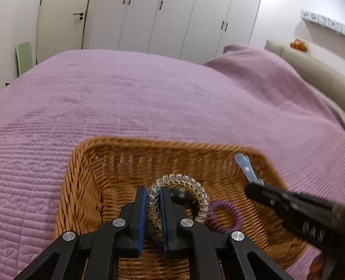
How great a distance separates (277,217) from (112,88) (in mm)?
505

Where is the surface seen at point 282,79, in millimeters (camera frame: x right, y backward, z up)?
(780, -893, 426)

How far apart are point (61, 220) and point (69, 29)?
2659 mm

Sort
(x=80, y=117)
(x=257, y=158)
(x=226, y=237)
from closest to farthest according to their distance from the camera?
(x=226, y=237), (x=257, y=158), (x=80, y=117)

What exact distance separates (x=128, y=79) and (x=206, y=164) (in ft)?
1.493

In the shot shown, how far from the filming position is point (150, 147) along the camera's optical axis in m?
0.194

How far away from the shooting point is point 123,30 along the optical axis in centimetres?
151.2

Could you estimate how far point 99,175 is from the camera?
0.586 ft

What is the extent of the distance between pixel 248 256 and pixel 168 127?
317 mm

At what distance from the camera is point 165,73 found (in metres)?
0.750

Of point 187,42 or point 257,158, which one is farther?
point 187,42

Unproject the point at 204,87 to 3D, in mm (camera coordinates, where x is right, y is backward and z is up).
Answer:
(152, -727, 245)

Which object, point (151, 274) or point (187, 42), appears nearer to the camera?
point (151, 274)

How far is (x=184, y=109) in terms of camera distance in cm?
45.6

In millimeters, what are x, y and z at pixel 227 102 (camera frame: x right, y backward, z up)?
(235, -652, 160)

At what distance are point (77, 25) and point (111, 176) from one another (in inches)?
100.60

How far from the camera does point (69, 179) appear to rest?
12.3 centimetres

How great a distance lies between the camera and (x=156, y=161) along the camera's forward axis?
0.670 feet

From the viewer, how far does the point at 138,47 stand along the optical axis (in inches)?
66.62

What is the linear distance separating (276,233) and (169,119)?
0.324 metres

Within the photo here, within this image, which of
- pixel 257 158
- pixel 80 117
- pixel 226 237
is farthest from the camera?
pixel 80 117

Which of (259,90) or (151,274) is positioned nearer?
(151,274)

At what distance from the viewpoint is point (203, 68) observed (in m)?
1.253
